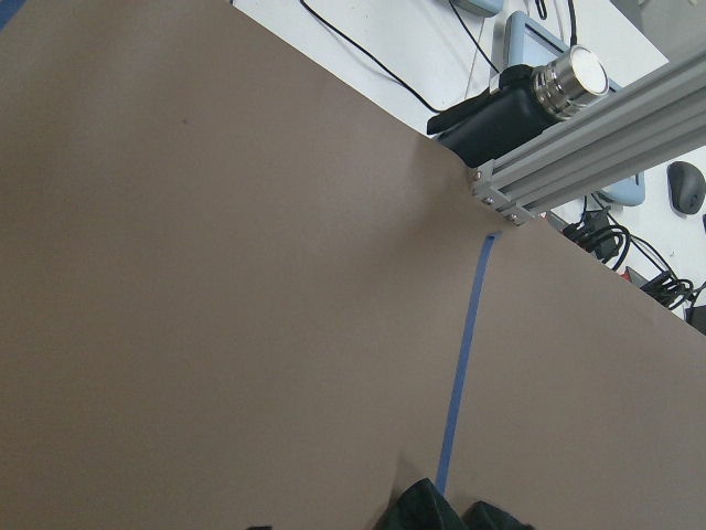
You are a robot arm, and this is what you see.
[INFO] the aluminium post at <596, 144>–pixel <199, 360> distance: 12.9 inches
[INFO] farther from viewpoint the steel bottle vs pixel <70, 170>: the steel bottle
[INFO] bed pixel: can't see any bed
